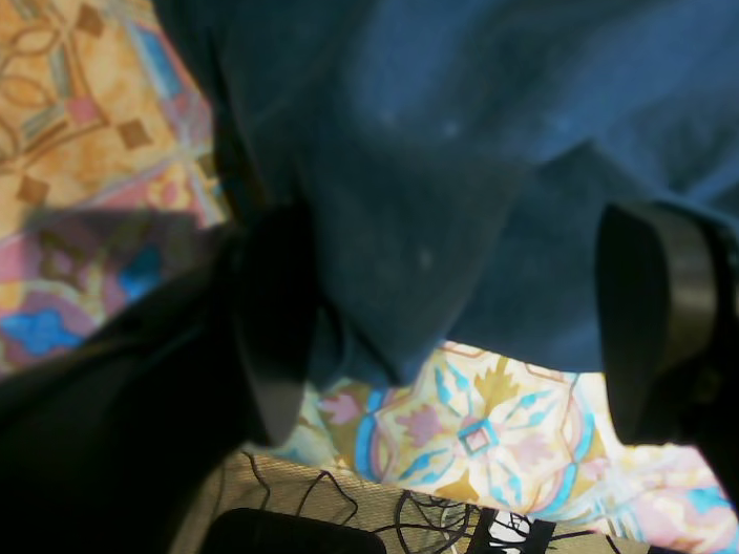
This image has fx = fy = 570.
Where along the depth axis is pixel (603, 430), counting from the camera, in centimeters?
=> 20.2 centimetres
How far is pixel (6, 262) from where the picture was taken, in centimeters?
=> 19.3 centimetres
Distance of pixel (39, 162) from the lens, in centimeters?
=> 18.9 centimetres
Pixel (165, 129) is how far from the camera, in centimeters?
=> 18.6 centimetres
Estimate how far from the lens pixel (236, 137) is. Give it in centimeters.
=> 18.5 centimetres
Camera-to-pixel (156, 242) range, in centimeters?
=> 19.2 centimetres
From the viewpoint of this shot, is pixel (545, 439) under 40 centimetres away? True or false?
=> true
